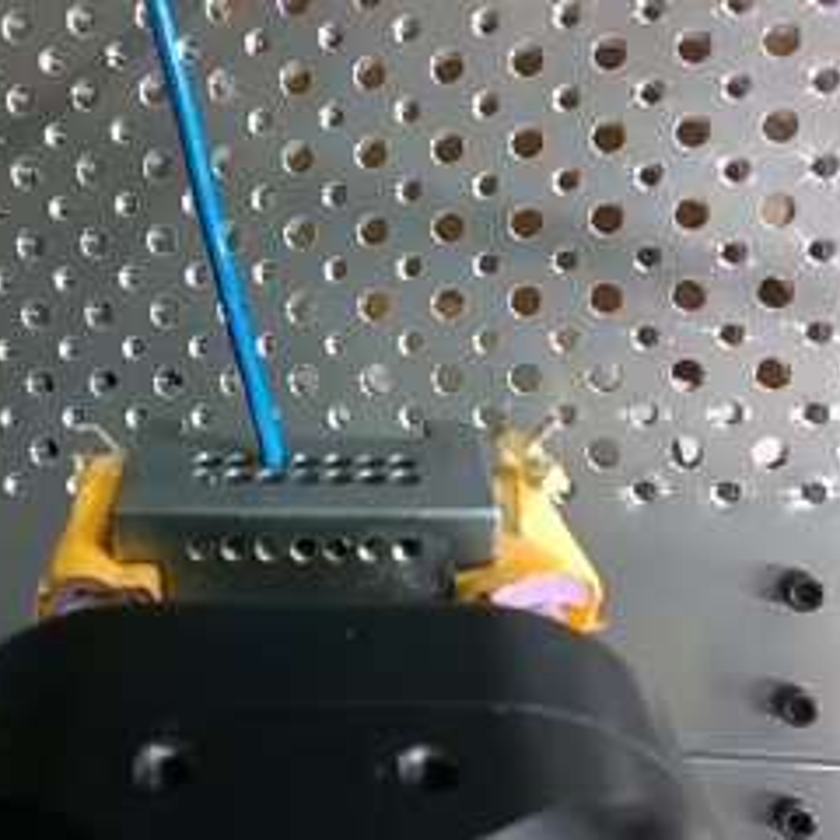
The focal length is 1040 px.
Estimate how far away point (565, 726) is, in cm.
7.8
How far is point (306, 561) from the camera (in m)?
0.122
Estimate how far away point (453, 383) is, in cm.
28.4
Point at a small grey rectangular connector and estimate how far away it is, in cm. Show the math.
Location: (351, 526)
Endpoints: (117, 512), (498, 512)
Size in the image = 498 - 117 = 381 px
Real size ~ 4.4 cm
Depth = focal length * real size / size in the image = 1040 * 4.4 / 381 = 12.0 cm
